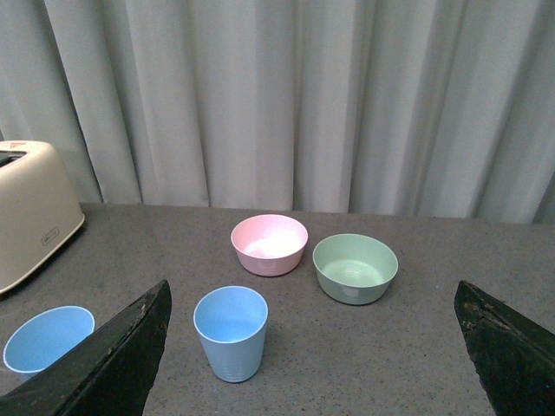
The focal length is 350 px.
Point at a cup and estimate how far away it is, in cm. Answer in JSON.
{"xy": [230, 316], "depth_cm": 40.5}
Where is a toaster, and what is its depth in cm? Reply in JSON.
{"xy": [41, 214], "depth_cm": 53.0}
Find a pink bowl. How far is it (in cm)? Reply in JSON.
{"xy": [269, 242], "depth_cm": 59.9}
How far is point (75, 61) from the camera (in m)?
0.550
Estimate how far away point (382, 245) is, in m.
0.523
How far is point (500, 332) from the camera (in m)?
0.081
